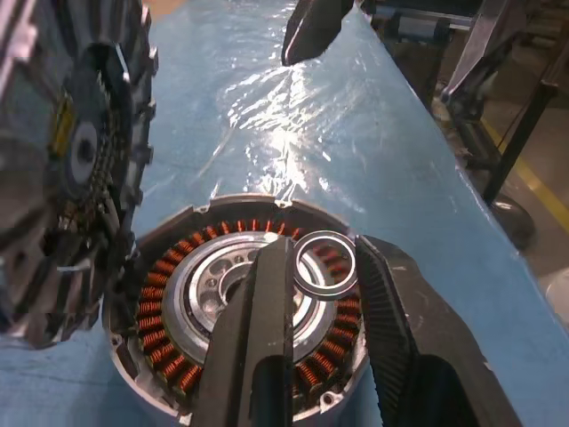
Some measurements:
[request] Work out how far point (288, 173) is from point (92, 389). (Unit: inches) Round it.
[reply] Approx. 6 inches
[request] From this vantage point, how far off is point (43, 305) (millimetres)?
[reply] Approx. 69 millimetres
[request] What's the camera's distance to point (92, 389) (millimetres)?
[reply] Approx. 120 millimetres
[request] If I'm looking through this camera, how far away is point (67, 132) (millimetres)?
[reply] Approx. 71 millimetres
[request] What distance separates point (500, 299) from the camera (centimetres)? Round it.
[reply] Approx. 16 centimetres
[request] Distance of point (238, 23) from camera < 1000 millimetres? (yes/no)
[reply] Yes
